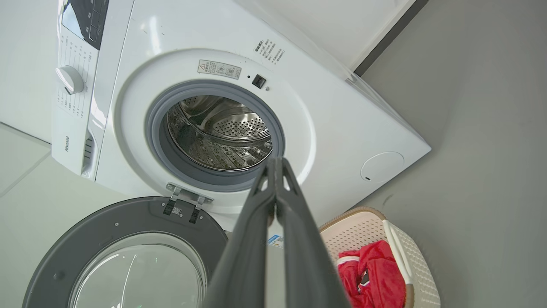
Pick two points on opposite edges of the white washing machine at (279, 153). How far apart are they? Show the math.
Physical size ≈ 97.9 cm
Opposite edges: (52, 153), (426, 153)
Apparent size = 426 - 52 = 374 px
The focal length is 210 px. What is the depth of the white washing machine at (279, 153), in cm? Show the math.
Depth = focal length * physical size / apparent size = 210 * 97.9 / 374 = 55.0 cm
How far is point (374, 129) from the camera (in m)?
0.49
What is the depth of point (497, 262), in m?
0.36
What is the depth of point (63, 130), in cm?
49.2
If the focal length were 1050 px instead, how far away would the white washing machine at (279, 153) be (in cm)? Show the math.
Depth = focal length * physical size / apparent size = 1050 * 97.9 / 374 = 274.9 cm
